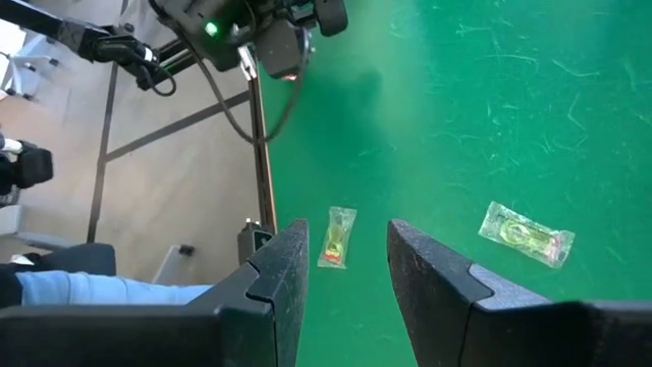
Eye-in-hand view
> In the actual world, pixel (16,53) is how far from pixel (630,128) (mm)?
4668 millimetres
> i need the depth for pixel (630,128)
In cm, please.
33.3 centimetres
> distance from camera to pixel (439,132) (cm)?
41.2 centimetres
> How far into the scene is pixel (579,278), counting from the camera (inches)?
12.2 inches
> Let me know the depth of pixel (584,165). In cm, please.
33.8 centimetres
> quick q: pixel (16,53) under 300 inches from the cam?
Yes
